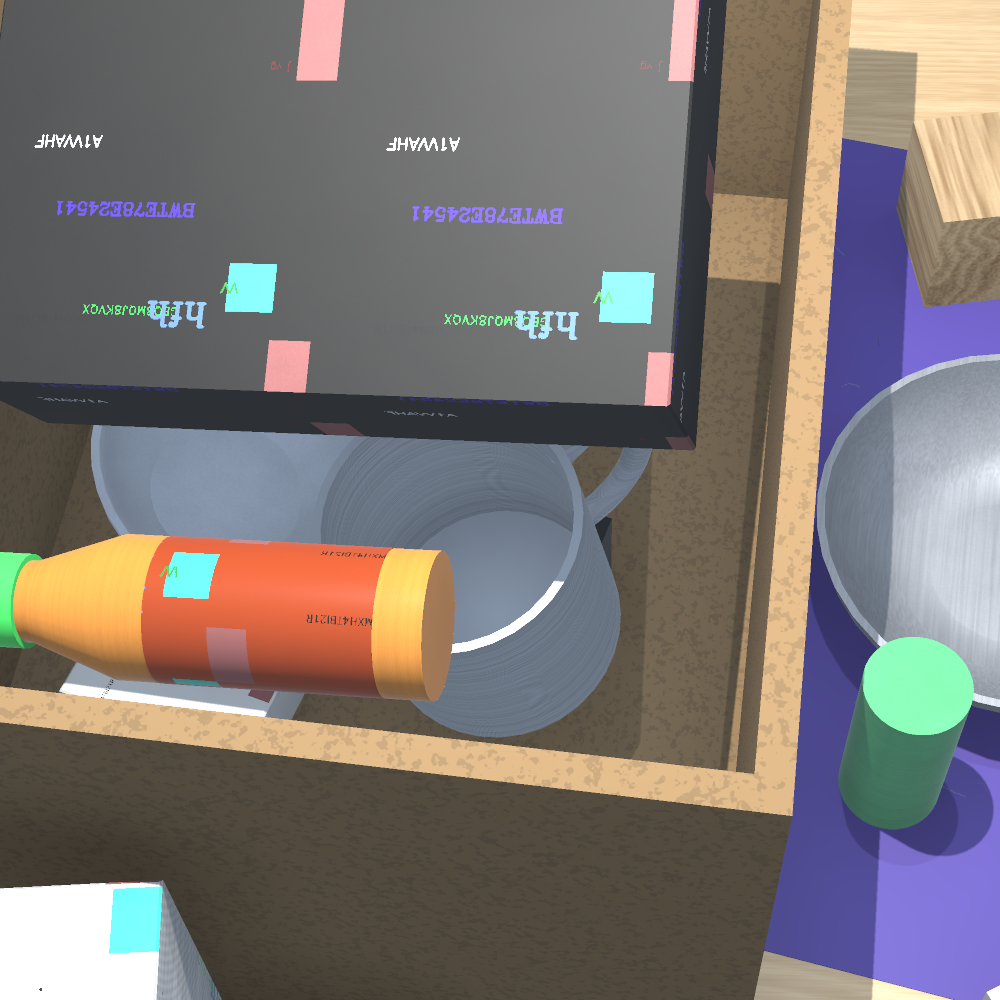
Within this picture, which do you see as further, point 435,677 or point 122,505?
point 122,505

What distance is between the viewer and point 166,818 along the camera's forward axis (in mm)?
556

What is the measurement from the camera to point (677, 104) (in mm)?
565

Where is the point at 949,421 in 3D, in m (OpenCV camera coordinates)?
(0.180, -0.031, 0.796)

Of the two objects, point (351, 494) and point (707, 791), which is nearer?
point (707, 791)

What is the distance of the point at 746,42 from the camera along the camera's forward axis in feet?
2.64

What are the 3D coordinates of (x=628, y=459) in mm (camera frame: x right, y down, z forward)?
(46, -14, 704)

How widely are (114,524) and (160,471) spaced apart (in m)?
0.05

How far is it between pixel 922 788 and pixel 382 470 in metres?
0.22

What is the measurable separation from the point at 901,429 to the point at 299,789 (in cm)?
35.6

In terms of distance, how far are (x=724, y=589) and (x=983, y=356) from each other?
5.46 inches

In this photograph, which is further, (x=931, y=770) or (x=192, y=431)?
(x=192, y=431)

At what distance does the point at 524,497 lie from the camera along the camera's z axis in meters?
0.73

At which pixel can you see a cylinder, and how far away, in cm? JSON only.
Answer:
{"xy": [904, 731], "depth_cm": 65.8}

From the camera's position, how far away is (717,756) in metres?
0.74

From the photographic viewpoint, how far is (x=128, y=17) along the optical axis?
23.88 inches

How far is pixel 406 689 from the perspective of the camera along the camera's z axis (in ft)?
1.94

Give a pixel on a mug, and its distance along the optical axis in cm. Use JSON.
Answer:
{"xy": [495, 564], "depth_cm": 73.8}

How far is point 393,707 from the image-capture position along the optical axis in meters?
0.76
